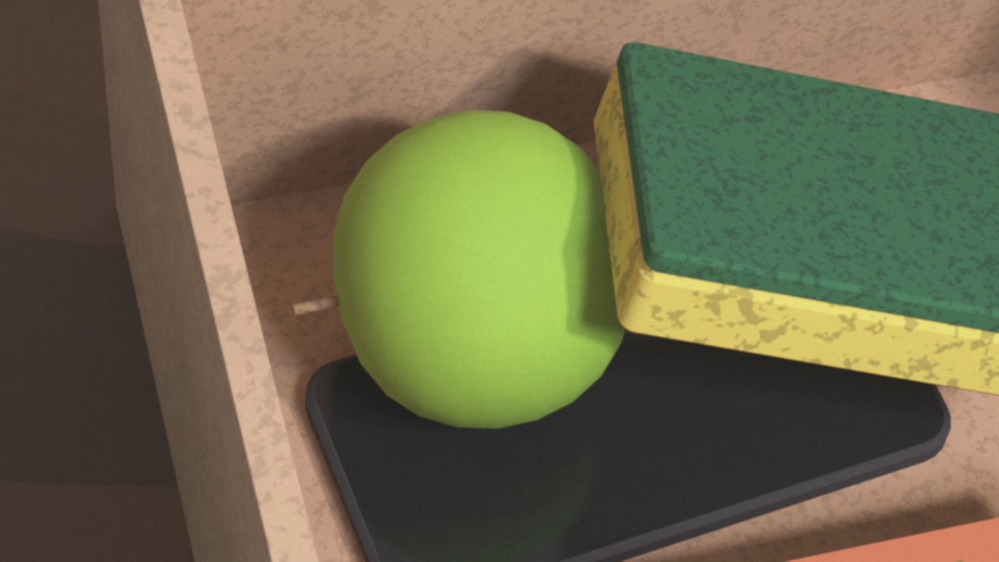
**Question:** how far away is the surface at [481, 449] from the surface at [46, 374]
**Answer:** about 10.5 cm

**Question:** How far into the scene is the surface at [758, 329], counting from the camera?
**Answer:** about 58.5 cm

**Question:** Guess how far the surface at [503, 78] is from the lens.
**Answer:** about 66.9 cm

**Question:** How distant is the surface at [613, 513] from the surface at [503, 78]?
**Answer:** about 10.9 cm

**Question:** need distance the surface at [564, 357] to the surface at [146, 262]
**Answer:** about 9.5 cm

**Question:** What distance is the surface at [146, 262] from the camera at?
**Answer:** about 61.7 cm

